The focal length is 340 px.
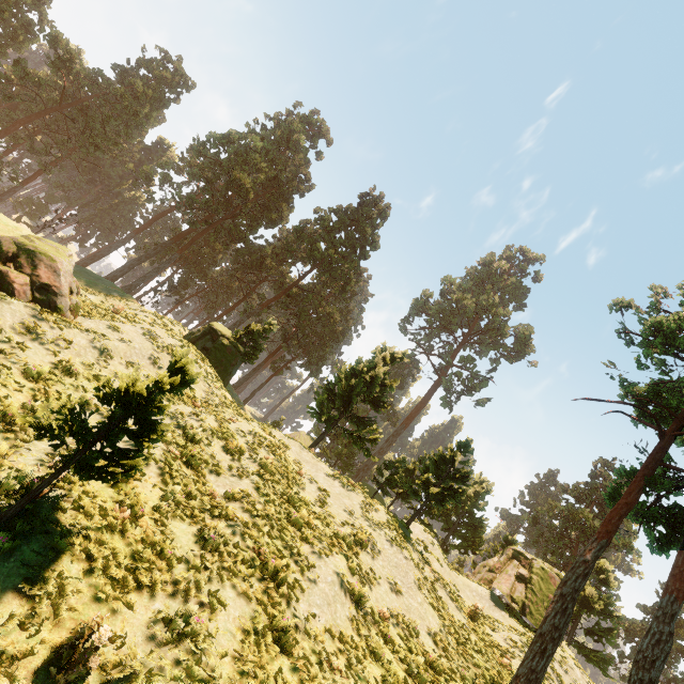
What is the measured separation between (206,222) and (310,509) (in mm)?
38170

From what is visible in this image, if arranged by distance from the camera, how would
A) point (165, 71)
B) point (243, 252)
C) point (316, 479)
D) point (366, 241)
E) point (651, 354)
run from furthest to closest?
point (165, 71), point (243, 252), point (366, 241), point (316, 479), point (651, 354)

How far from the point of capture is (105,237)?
226 feet

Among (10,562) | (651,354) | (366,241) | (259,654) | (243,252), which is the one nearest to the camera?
(10,562)

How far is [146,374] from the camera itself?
47.4 ft

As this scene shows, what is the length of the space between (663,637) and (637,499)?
459 cm

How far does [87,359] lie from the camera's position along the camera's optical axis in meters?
12.6

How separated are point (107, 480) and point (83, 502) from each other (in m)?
1.76

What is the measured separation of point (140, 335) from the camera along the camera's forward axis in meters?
17.2

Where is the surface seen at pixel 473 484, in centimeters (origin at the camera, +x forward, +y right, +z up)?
(3559, 1374, -1485)

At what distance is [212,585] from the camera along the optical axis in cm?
707

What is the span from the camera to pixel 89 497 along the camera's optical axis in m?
6.98

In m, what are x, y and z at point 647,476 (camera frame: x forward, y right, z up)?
(13.15, 11.73, -5.16)

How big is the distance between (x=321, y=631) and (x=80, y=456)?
6674mm

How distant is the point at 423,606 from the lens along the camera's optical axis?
41.1 feet

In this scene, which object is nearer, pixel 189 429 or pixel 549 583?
pixel 189 429

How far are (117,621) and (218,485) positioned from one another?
18.0ft

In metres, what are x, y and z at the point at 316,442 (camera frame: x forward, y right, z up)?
(22.66, -1.66, -6.69)

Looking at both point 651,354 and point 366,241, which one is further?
point 366,241

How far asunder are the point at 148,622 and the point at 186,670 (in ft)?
3.36

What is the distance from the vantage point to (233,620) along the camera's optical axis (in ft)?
21.8

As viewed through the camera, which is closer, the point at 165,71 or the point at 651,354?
the point at 651,354

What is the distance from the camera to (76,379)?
441 inches
